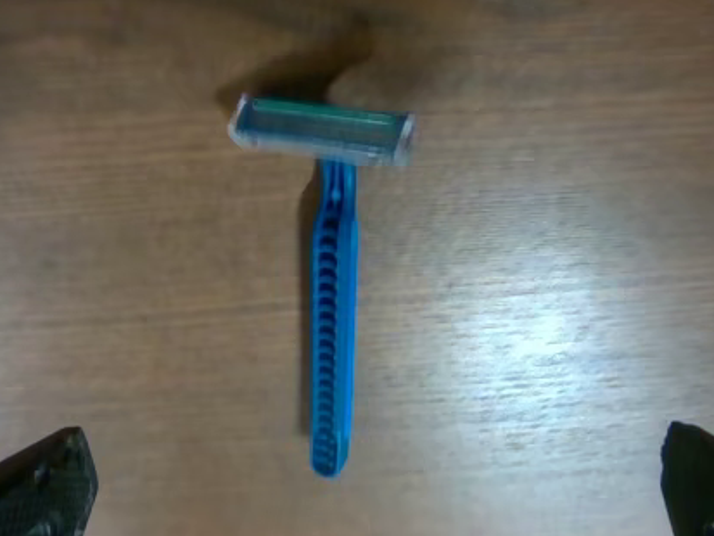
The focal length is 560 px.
| more distant: the spot at (713, 443) or the spot at (158, 106) | the spot at (158, 106) |
| shallower of the spot at (70, 391) and the spot at (11, 66) | the spot at (11, 66) |
| farther from camera (the spot at (694, 2) vs the spot at (566, 306)) | the spot at (566, 306) |
| estimated 3D distance, the spot at (70, 391) to the spot at (11, 66) | 9.4 cm |
| the spot at (213, 319) distance to camera | 16.3 cm |
| Distance (the spot at (158, 106), the spot at (694, 2)) | 13.4 cm |
